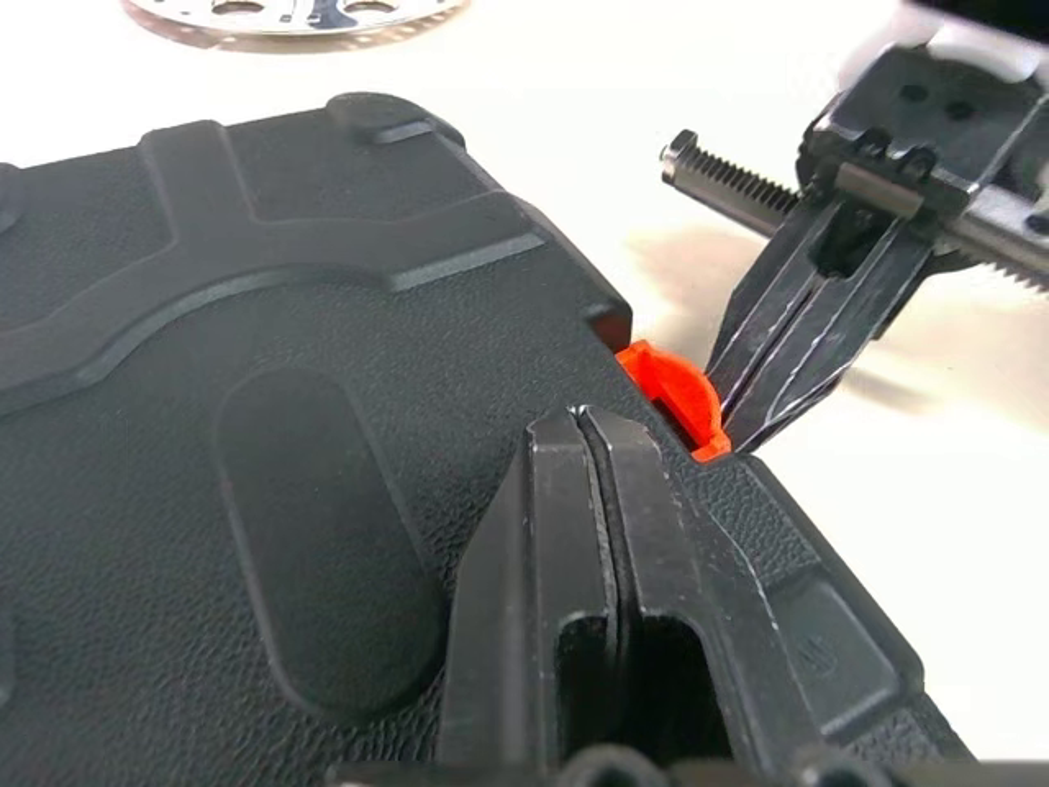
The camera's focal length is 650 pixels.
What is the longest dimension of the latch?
approx. 2.7 cm
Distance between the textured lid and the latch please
approx. 6.9 cm
